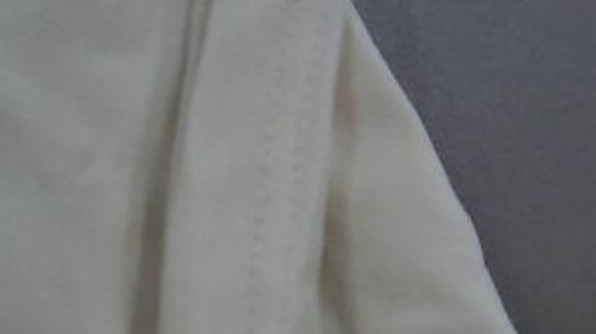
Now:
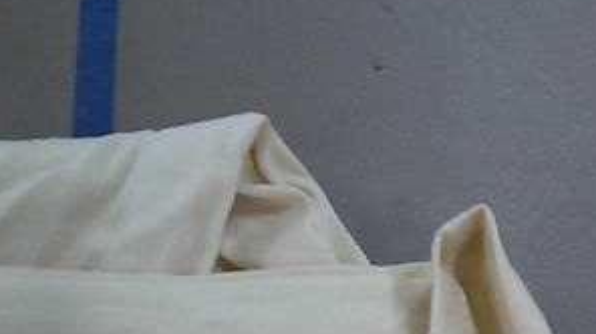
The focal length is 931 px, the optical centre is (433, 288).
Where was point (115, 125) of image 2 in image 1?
out of view
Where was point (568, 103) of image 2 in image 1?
out of view
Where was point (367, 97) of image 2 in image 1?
out of view
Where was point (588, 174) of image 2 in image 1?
out of view
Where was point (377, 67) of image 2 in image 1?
out of view
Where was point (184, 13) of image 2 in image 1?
out of view
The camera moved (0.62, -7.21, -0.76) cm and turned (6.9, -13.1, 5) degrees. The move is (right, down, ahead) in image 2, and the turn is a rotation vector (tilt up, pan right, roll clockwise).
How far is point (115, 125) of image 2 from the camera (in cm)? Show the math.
Same point in image 1: out of view, so can't triangulate
Estimated depth ~ 23.8 cm
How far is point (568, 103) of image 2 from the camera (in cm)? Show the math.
Same point in image 1: out of view, so can't triangulate
Estimated depth ~ 25.9 cm
